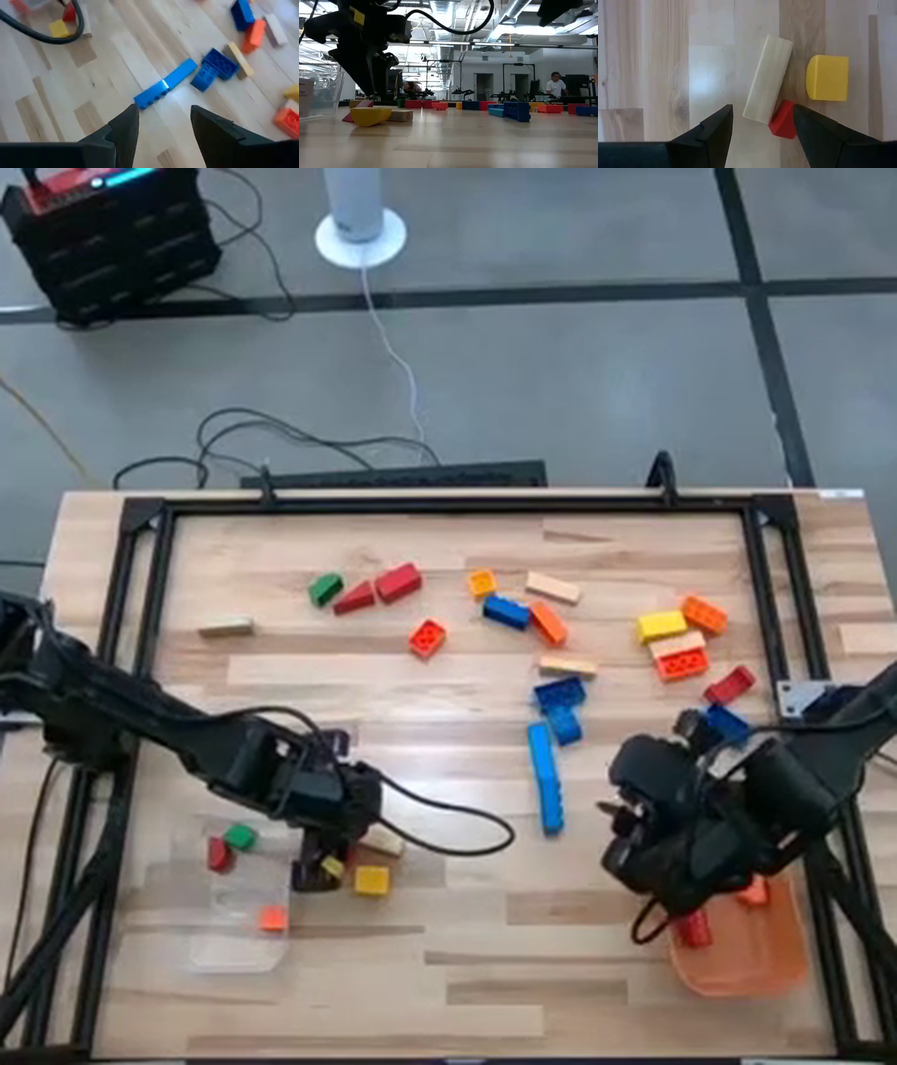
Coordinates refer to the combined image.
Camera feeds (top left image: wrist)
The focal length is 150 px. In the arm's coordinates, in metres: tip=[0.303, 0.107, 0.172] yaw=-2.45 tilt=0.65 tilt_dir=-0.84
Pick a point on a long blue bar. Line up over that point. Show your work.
Long blue bar: at (166, 88)
Going straight down, the gripper lands at: (160, 122)
Error right in the picture: about 0.012 m
Error up in the picture: about 0.060 m
Picture right, in the arm's axes = (cos(yaw), sin(yaw)) = (cos(-2.45), sin(-2.45)) = (-0.770, -0.638)
Picture up, in the arm's axes = (-sin(yaw), cos(yaw)) = (0.638, -0.770)
Move = error right * picture right + error up * picture up = 0.012 * (-0.770, -0.638) + 0.060 * (0.638, -0.770) = (0.029, -0.054) m
New position = tip + move = (0.303, 0.107) + (0.029, -0.054) = (0.332, 0.053) m
Distance to move = sqrt(0.029^2 + (-0.054)^2) = 0.061 m
Lined up before the move (within 0.02 m)? 0.061 >= 0.02, so no
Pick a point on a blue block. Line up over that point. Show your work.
Blue block: at (215, 70)
Going straight down, the gripper lands at: (160, 122)
Error right in the picture: about 0.106 m
Error up in the picture: about 0.097 m
Picture right, in the arm's axes = (cos(yaw), sin(yaw)) = (cos(-2.45), sin(-2.45)) = (-0.770, -0.638)
Picture up, in the arm's axes = (-sin(yaw), cos(yaw)) = (0.638, -0.770)
Move = error right * picture right + error up * picture up = 0.106 * (-0.770, -0.638) + 0.097 * (0.638, -0.770) = (-0.020, -0.142) m
New position = tip + move = (0.303, 0.107) + (-0.020, -0.142) = (0.283, -0.035) m
Distance to move = sqrt((-0.020)^2 + (-0.142)^2) = 0.143 m
Lined up before the move (within 0.02 m)? 0.143 >= 0.02, so no
